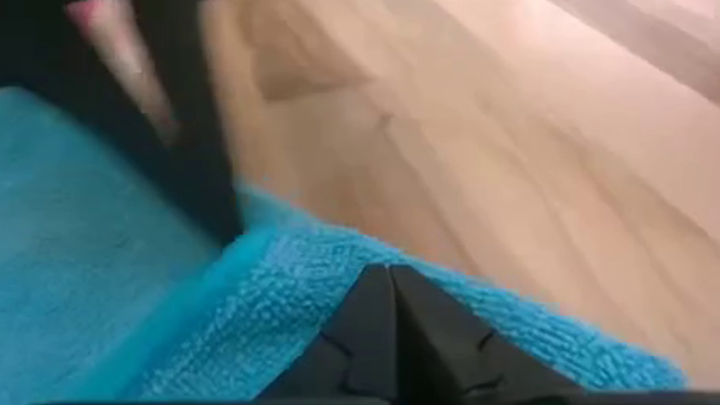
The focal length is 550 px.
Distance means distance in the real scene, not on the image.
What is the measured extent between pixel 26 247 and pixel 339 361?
113 millimetres

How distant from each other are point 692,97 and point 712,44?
0.04m

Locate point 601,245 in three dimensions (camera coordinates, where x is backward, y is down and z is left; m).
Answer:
(-0.132, 0.010, -0.057)

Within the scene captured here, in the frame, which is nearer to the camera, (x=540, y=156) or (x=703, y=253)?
(x=703, y=253)

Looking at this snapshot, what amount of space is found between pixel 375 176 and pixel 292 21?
0.387 ft

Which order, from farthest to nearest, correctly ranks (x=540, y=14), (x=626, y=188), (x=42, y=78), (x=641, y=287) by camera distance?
(x=540, y=14) > (x=626, y=188) > (x=641, y=287) > (x=42, y=78)

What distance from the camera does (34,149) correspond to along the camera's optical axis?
0.17 m

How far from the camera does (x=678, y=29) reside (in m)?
0.21

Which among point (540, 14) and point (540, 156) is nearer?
point (540, 156)

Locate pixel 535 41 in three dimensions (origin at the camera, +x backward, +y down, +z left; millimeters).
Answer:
(-214, -62, -68)

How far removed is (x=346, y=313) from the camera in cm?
8.2

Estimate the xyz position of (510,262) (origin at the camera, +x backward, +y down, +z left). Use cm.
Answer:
(-13.0, 1.4, -3.5)

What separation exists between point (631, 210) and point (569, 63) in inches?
3.07

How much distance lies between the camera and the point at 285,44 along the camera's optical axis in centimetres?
22.4

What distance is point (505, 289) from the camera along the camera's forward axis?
0.12 m

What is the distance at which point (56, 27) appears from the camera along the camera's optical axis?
0.327 feet

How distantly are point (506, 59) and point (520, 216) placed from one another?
0.279 feet

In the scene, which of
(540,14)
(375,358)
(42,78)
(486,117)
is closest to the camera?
(375,358)

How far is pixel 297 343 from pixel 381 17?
16.9 centimetres

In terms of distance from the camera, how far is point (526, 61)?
202 mm

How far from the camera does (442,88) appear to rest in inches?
7.49

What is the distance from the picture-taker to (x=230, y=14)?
0.822ft

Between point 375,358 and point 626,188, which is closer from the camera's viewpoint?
point 375,358
